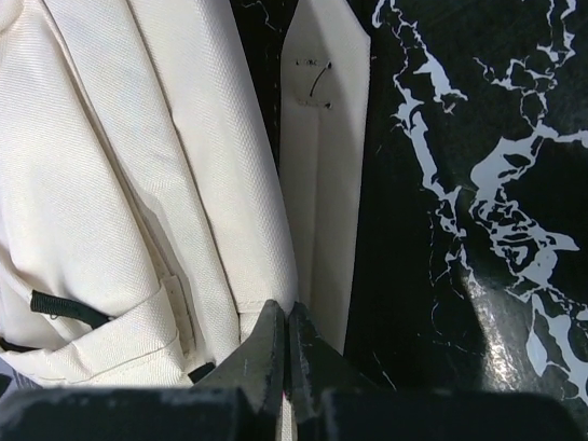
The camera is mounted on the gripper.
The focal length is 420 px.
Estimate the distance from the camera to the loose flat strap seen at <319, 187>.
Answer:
about 7.2in
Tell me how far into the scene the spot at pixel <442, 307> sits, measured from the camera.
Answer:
about 6.7in
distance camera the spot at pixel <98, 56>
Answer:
about 6.3in
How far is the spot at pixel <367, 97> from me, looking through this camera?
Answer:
about 6.6in
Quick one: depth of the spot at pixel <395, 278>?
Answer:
about 7.2in
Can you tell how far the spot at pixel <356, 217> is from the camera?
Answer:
about 7.1in
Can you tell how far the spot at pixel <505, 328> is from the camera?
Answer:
about 6.1in
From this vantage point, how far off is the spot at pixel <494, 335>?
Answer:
about 6.2in
